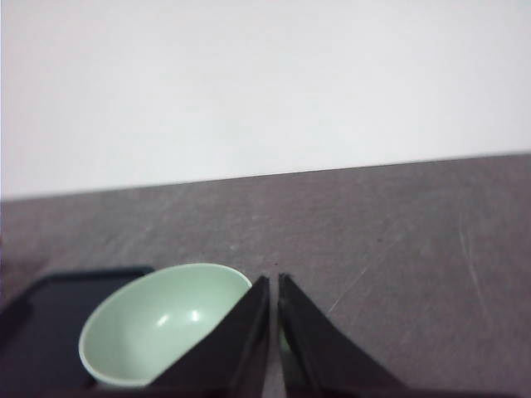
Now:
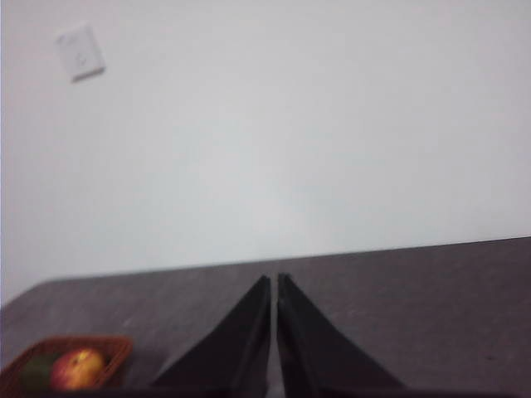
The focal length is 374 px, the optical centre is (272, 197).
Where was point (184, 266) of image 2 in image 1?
[79, 191]
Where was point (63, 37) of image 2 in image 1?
out of view
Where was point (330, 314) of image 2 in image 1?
[234, 220]
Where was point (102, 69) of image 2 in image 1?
out of view
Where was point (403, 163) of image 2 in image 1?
[314, 80]
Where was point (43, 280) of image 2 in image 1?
out of view
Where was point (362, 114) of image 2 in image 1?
[276, 24]
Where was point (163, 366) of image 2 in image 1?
[41, 271]
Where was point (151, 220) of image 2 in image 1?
[38, 135]
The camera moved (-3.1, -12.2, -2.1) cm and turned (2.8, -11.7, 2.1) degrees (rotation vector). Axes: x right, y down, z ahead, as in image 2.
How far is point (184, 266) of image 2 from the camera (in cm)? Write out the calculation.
In image 1: (79, 191)
Lens distortion: small
Corrected for the turn = (79, 191) rotated by (-2.8, 11.7, -2.1) degrees = (168, 214)
Parallax in y = 214 - 266 = -52 px
Pixels from centre = 214 - 197 = 17 px
Depth = (focal length * move down - pixels from centre * move ahead) / parallax = (374 * (-12.2) - 17 * (-2.1)) / (-52) = (-4562.8 - (-35.7)) / (-52) = -4527.1 / (-52) = 87.1 cm
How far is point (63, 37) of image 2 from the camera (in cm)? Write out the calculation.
In image 1: out of view, so can't triangulate
Estimated depth ≈ 75.5 cm
